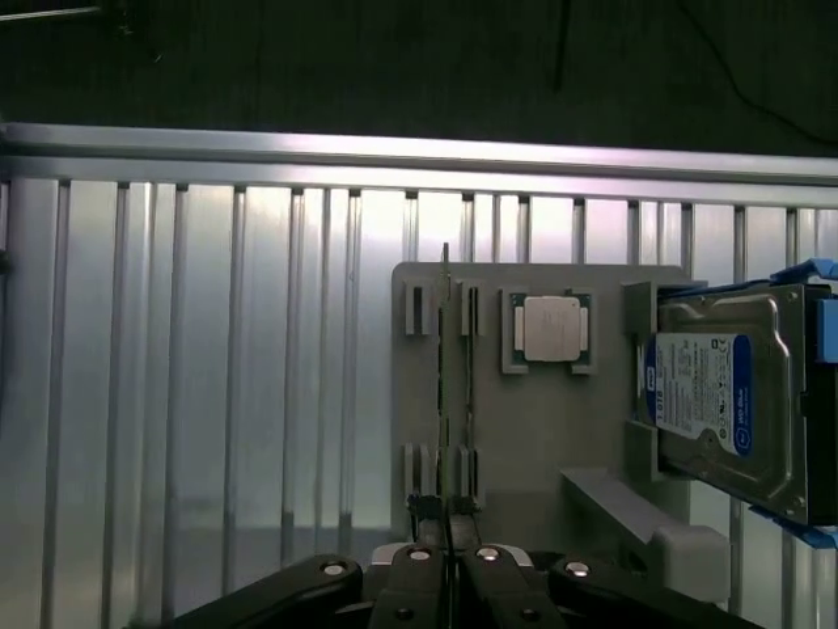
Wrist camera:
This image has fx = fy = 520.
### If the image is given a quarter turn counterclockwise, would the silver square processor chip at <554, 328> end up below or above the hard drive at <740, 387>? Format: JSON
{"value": "below"}

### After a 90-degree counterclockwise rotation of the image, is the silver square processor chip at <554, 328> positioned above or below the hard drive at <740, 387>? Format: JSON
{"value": "below"}

